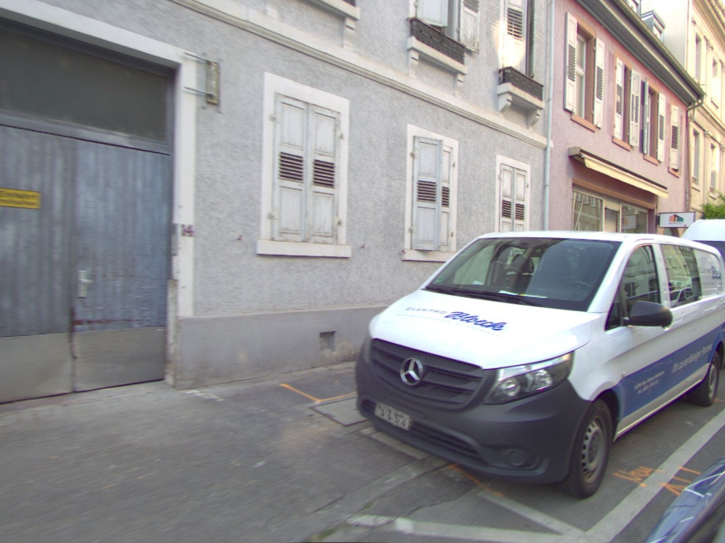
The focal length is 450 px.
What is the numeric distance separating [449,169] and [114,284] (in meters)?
5.58

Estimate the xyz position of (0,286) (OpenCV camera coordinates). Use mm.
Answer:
(-3232, 129, 3838)

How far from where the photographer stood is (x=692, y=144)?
59.6ft

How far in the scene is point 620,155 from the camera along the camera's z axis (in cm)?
1324

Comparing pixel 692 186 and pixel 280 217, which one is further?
pixel 692 186

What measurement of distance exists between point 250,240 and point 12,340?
2.48 meters

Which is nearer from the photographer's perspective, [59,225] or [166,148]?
[59,225]

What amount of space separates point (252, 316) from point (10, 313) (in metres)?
2.34

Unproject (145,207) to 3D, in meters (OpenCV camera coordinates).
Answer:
(-2.32, -0.66, 4.66)

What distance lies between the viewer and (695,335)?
14.6 ft

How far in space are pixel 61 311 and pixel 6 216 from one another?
96 cm

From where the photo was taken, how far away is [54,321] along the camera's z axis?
4123 mm

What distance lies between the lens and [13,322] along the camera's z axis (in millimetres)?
3895

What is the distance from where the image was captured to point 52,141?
406 cm

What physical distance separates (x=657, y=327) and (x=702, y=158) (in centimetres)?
2083

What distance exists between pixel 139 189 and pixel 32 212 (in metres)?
0.99

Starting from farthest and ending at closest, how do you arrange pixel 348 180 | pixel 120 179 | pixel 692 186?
pixel 692 186 > pixel 348 180 > pixel 120 179

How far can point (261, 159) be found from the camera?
5357 millimetres

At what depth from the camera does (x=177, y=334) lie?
4725 millimetres

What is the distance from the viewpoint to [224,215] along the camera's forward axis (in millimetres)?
5062

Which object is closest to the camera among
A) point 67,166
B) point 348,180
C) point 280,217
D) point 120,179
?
point 67,166

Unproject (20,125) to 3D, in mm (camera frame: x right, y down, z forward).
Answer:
(-3097, -1274, 3893)

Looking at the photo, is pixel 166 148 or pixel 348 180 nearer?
pixel 166 148
